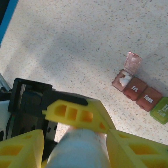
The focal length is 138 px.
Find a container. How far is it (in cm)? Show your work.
Location: (142, 96)
Opposite edges: (141, 108), (156, 90)
Apparent size = sqrt((156 - 141)^2 + (108 - 90)^2) = 23 px
Physical size: about 4.0 cm
Distance from the camera = focal length * physical size / apparent size = 138 * 4.0 / 23 = 24.0 cm
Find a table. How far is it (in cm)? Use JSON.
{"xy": [75, 42], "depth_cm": 35.3}
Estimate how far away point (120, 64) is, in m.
0.287
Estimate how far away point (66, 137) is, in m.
0.100
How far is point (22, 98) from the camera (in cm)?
12.6
